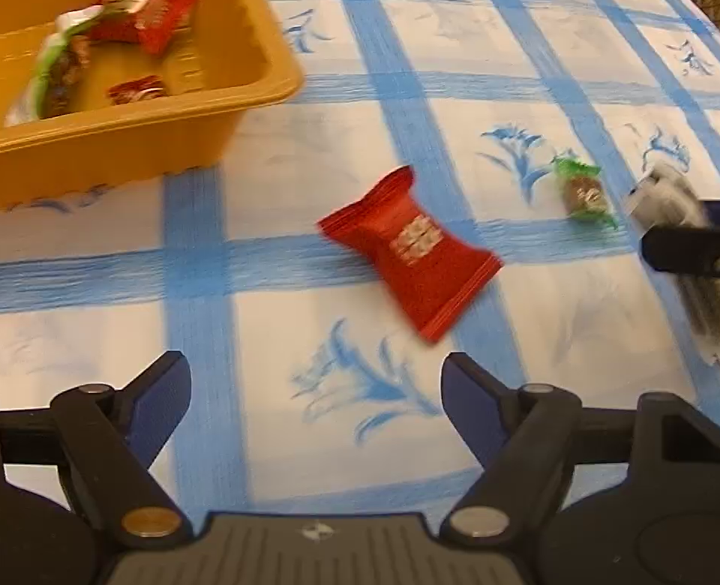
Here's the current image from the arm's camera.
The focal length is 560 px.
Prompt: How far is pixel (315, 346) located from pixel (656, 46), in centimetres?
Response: About 40.1 centimetres apart.

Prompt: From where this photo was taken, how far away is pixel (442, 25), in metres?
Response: I'd say 0.354 metres.

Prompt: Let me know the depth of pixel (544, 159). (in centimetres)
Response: Roughly 30.2 centimetres.

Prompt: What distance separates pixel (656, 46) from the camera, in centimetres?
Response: That's 40.2 centimetres.

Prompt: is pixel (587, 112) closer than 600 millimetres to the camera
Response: Yep.

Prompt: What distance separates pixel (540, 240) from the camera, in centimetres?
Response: Approximately 27.2 centimetres.

